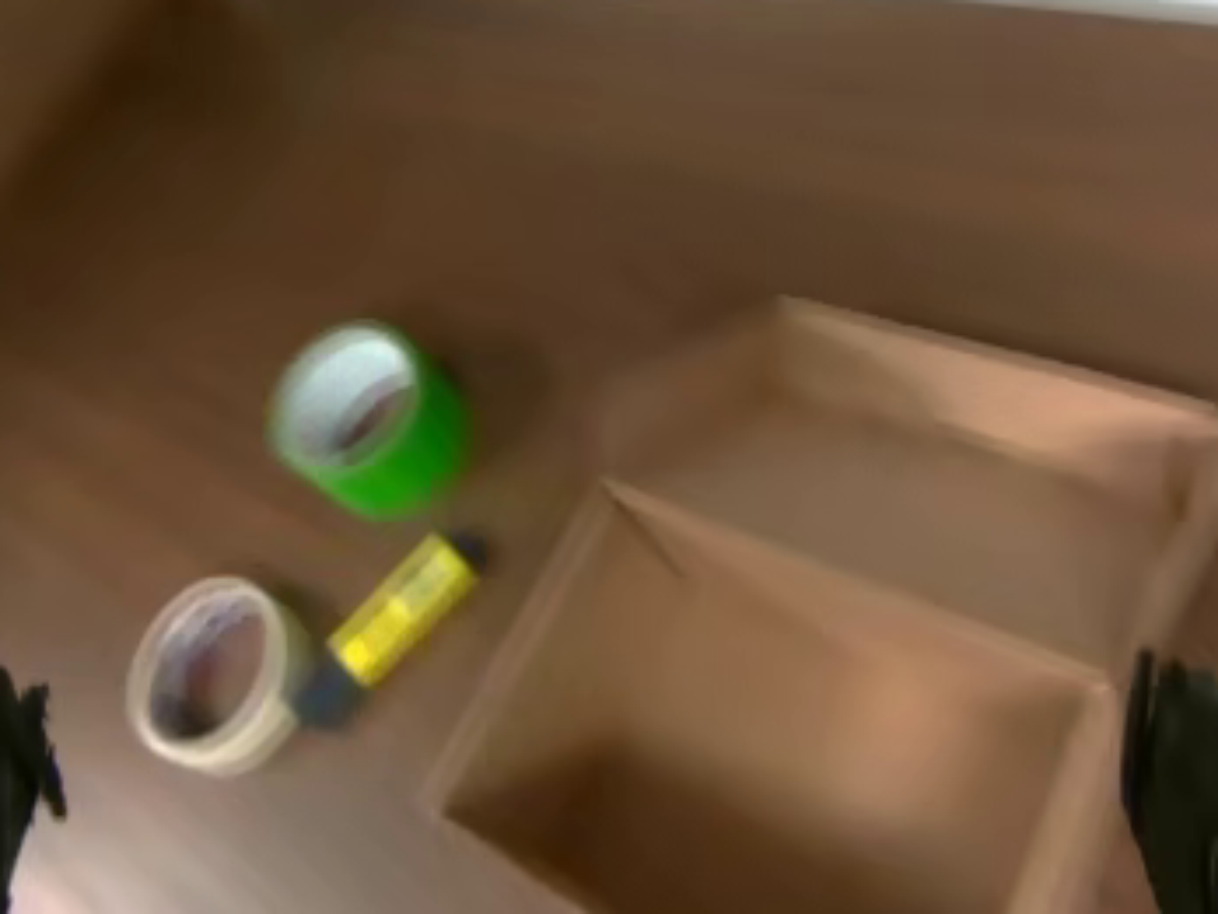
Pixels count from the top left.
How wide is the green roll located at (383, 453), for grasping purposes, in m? 0.111 m
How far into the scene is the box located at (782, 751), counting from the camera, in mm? 456 mm
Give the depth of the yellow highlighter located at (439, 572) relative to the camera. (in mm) 555 mm
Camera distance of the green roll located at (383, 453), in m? 0.568 m
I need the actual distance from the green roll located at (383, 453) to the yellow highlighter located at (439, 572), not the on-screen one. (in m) 0.065 m
